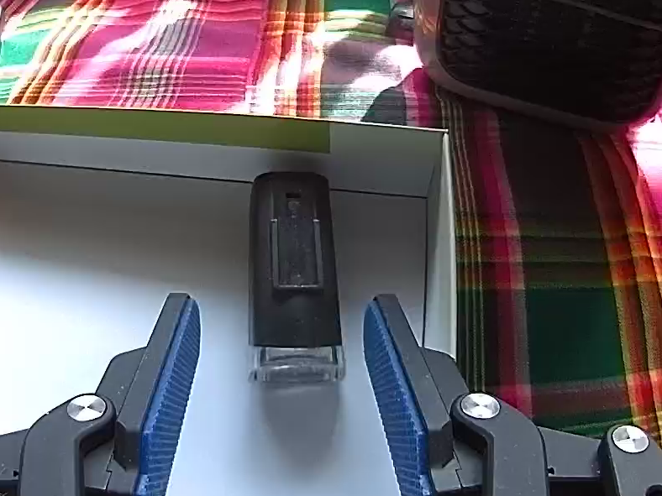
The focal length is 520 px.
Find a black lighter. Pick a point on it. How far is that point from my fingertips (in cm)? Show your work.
Where the fingertips would meet: at (280, 321), depth ≈ 12.9 cm
Black lighter: at (291, 267), depth ≈ 14.7 cm
Ahead = object depth − fingertip depth = 14.7 − 12.9 = 1.8 cm
Right of the fingertips ≈ 0.3 cm
Down from the fingertips ≈ -1.1 cm
Distance = √(ahead² + right² + down²) = √(1.8² + 0.3² + (-1.1)²) = 2.1 cm
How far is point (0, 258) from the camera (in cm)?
18.1
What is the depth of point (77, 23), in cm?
27.9
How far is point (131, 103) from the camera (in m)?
0.231
